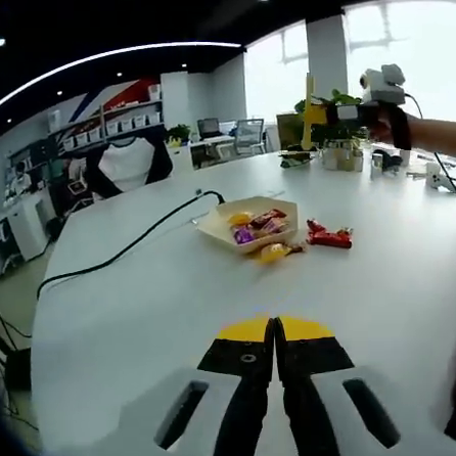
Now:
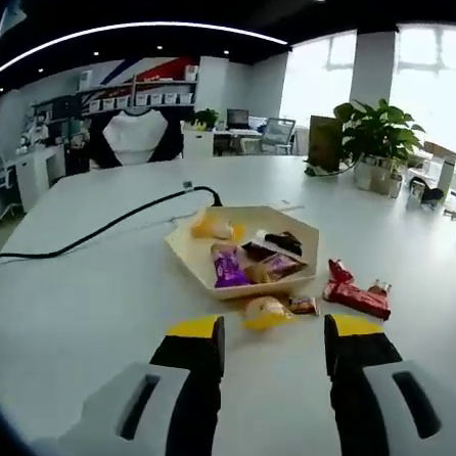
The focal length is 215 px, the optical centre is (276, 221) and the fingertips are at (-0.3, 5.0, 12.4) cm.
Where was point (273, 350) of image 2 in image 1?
[281, 272]
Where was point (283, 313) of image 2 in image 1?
[283, 250]
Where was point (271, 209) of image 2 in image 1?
[262, 197]
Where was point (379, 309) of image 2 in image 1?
[343, 241]
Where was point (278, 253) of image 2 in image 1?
[271, 220]
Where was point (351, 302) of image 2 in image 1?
[324, 241]
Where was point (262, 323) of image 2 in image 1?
[271, 256]
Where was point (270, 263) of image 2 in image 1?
[268, 227]
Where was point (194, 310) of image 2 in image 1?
[230, 267]
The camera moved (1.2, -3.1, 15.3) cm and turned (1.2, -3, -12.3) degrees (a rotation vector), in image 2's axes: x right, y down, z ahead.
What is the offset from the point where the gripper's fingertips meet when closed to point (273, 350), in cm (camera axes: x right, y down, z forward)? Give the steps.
Match in image 1: (281, 272)
Lens distortion: too large to triangulate
Depth by eye: about 17.2 cm
Right of the camera: about -0.3 cm
Down from the camera: about 11.8 cm
From the fingertips = (right, down, depth) - fingertips = (-0.3, 11.8, 17.2) - (-0.3, 5.0, 12.4) = (0.0, 6.8, 4.8) cm
Between the fingers? no
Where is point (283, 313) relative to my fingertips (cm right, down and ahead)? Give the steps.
Match in image 1: (283, 250)
Lens distortion: too large to triangulate
Depth by eye: about 18.2 cm
Right of the camera: about 0.7 cm
Down from the camera: about 8.3 cm
From the fingertips = (right, down, depth) - fingertips = (0.7, 8.3, 18.2) - (-0.3, 5.0, 12.4) = (1.0, 3.3, 5.8) cm
Between the fingers? no
